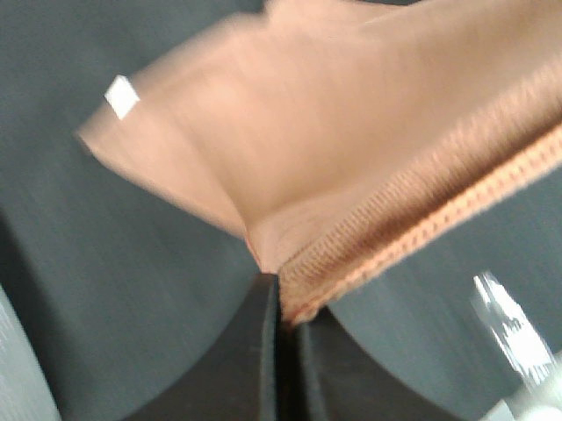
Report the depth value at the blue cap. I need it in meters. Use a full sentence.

I'd need a view that shows the blue cap, and this one doesn't.

Let me know the depth of the small white tag. I need it in meters. Use a full sentence.

The small white tag has a depth from the camera of 0.446 m.

